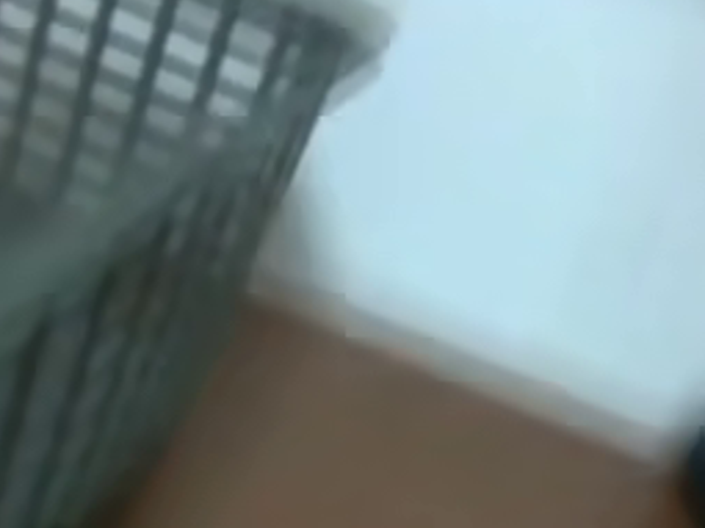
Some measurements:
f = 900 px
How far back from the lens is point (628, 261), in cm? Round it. 63 centimeters.
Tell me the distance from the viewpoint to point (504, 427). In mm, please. 646 millimeters.
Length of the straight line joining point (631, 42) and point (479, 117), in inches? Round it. 4 inches.
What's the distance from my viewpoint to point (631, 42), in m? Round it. 0.56 meters.
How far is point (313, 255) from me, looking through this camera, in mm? 692 millimeters.
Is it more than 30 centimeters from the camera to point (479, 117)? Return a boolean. True
